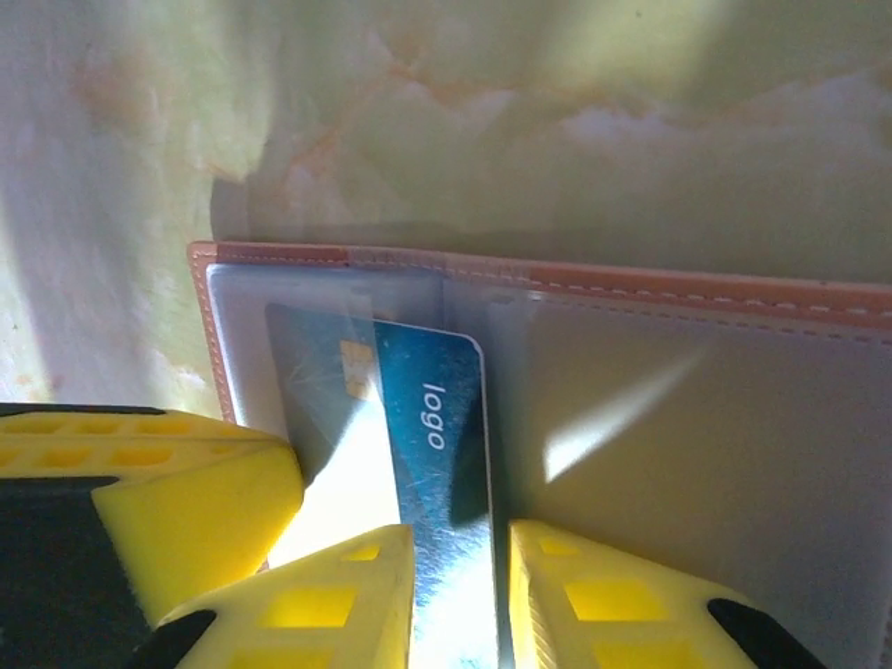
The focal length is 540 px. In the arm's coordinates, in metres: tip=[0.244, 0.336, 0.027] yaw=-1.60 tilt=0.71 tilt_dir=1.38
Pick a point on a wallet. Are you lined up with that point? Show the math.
Wallet: pixel (691, 421)
Spot straight below the gripper: (467, 541)
Error right in the image ≈ 0.031 m
Error up in the image ≈ 0.029 m
Image right, in the arm's axes = (cos(yaw), sin(yaw)) = (cos(-1.60), sin(-1.60)) = (-0.029, -1.000)
Image up, in the arm's axes = (-sin(yaw), cos(yaw)) = (1.000, -0.029)
Move = error right * image right + error up * image up = 0.031 * (-0.029, -1.000) + 0.029 * (1.000, -0.029) = (0.028, -0.032) m
New position = tip + move = (0.244, 0.336) + (0.028, -0.032) = (0.272, 0.304) m
Length of the move = sqrt(0.028^2 + (-0.032)^2) = 0.043 m
Lined up (within 0.02 m)? 0.043 >= 0.02, so no
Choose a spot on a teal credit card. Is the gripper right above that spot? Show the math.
Teal credit card: pixel (351, 361)
Spot straight below the gripper: (467, 541)
Error right in the image ≈ -0.024 m
Error up in the image ≈ 0.029 m
Image right, in the arm's axes = (cos(yaw), sin(yaw)) = (cos(-1.60), sin(-1.60)) = (-0.029, -1.000)
Image up, in the arm's axes = (-sin(yaw), cos(yaw)) = (1.000, -0.029)
Move = error right * image right + error up * image up = -0.024 * (-0.029, -1.000) + 0.029 * (1.000, -0.029) = (0.030, 0.023) m
New position = tip + move = (0.244, 0.336) + (0.030, 0.023) = (0.274, 0.359) m
Length of the move = sqrt(0.030^2 + 0.023^2) = 0.038 m
Lined up (within 0.02 m)? 0.038 >= 0.02, so no
